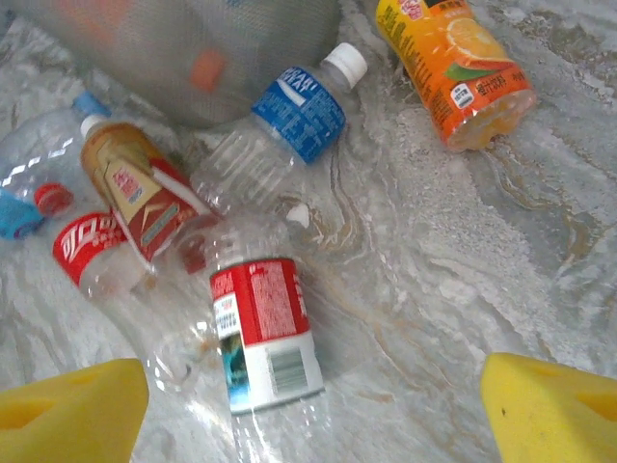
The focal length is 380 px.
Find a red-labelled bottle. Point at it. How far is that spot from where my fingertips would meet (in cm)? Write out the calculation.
Where the fingertips would meet: at (314, 374), depth ≈ 9.3 cm
Red-labelled bottle: at (265, 337), depth ≈ 23.1 cm
Forward = object depth - fingertip depth = 23.1 - 9.3 = 13.8 cm
Right of the fingertips ≈ -2.8 cm
Down from the fingertips ≈ 2.9 cm
Total distance = sqrt(forward^2 + right^2 + down^2) = sqrt(13.8^2 + (-2.8)^2 + 2.9^2) = 14.4 cm
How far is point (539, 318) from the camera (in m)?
0.241
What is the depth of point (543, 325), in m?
0.240
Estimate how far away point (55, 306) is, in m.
0.368
